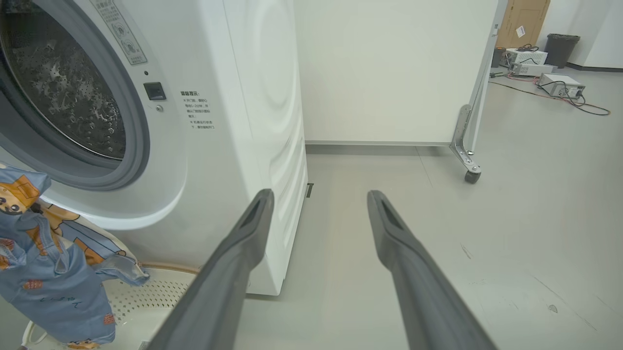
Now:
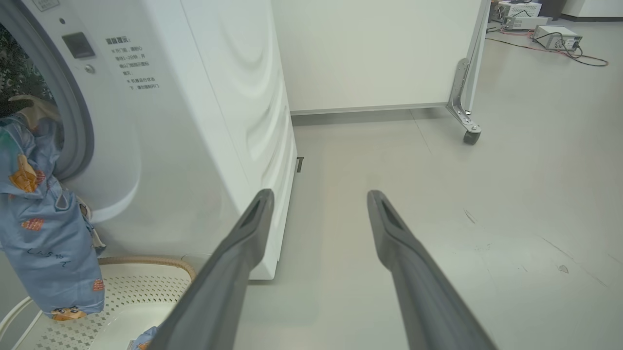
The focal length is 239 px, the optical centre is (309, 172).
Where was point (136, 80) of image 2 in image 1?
[197, 122]
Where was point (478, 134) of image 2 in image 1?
[478, 174]
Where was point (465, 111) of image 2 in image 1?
[467, 151]
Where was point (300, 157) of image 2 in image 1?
[310, 183]
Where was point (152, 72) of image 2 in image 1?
[211, 117]
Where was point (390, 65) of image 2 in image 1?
[398, 106]
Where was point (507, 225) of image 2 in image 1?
[501, 262]
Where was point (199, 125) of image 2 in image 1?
[238, 157]
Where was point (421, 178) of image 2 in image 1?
[423, 211]
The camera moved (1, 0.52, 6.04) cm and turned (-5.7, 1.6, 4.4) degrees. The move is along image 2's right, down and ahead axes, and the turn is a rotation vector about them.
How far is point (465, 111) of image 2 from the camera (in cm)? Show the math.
Same point in image 1: (467, 151)
Lens distortion: small
Corrected for the turn = (467, 151) rotated by (5.7, -1.6, -4.4) degrees = (457, 115)
Parallax in x = 457 - 465 = -8 px, too small to triangulate
Depth ~ 85.0 cm
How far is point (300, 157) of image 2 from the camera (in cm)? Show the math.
Same point in image 1: (310, 183)
Lens distortion: small
Corrected for the turn = (310, 183) rotated by (5.7, -1.6, -4.4) degrees = (303, 159)
Parallax in x = 303 - 300 = 3 px, too small to triangulate
Depth ~ 82.2 cm
